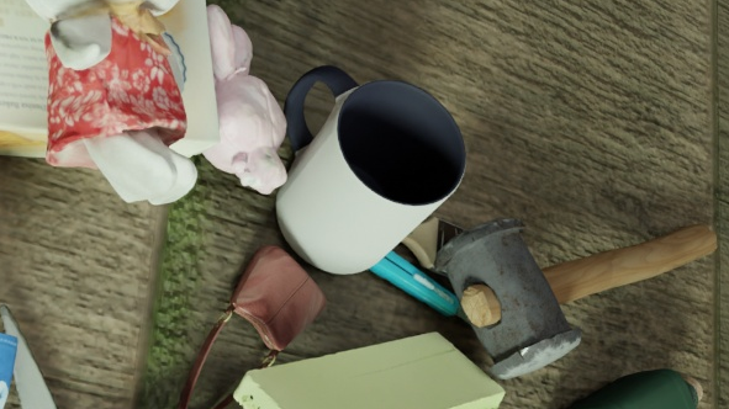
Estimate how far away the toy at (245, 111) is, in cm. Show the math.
Endpoints: (212, 5), (269, 195)
Real size ~ 11.5 cm
Size in the image = sqrt((269 - 212)**2 + (195 - 5)**2) = 198 px
Focal length ~ 1130 px
Depth = focal length * real size / size in the image = 1130 * 11.5 / 198 = 65.6 cm
